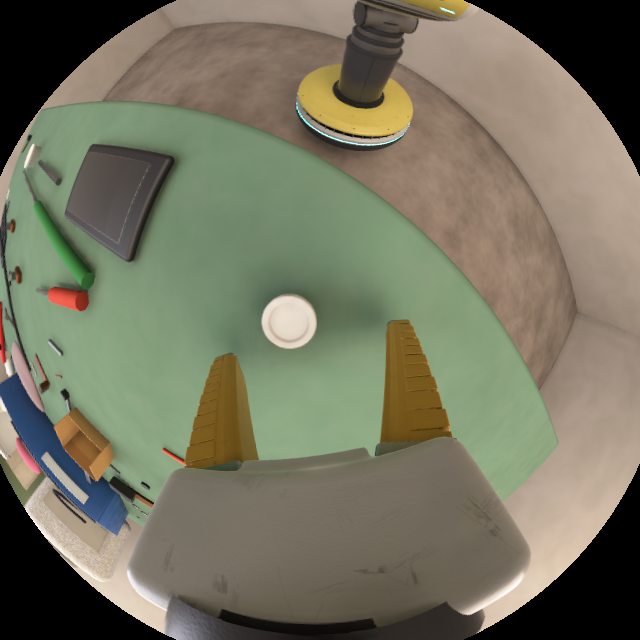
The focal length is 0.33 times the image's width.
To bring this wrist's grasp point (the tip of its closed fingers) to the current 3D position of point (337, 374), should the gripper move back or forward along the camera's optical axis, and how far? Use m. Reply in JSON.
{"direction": "forward", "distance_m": 0.038}

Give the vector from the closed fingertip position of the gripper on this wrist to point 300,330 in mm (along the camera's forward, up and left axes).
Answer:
(-11, 19, 8)

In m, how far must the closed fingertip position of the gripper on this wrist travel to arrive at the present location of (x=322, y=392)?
0.065

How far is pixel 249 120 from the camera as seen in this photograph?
665 mm

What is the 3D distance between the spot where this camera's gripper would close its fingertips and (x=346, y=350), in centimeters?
4.4

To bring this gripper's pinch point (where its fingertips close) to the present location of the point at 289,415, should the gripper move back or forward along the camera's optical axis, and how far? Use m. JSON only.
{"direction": "forward", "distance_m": 0.050}

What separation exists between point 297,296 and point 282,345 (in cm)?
3.8

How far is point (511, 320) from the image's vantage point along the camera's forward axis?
1016 millimetres

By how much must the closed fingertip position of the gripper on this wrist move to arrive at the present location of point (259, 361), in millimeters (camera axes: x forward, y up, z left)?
(30, -14, 53)

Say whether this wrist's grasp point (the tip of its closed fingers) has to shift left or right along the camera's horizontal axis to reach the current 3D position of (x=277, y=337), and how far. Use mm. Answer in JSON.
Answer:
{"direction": "left", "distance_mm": 26}

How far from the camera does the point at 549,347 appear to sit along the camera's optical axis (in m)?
1.127

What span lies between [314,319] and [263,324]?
0.123ft

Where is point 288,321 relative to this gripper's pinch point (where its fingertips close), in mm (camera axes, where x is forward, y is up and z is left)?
(-14, 26, 17)

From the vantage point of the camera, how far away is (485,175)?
0.760m

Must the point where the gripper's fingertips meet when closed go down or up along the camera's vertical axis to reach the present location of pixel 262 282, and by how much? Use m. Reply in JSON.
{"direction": "up", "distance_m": 0.059}

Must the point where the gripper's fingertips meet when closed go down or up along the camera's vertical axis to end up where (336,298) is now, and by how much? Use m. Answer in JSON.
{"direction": "up", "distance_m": 0.045}

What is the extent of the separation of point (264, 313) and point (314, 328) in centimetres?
3.8

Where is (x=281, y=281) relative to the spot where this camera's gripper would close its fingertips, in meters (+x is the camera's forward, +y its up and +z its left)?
(0.011, 0.060, 0.027)

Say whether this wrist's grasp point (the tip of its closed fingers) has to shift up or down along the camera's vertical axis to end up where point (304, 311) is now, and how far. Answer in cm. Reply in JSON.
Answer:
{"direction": "up", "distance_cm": 3.3}

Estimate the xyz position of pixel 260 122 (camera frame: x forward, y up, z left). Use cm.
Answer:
(67.5, 95.4, 28.8)
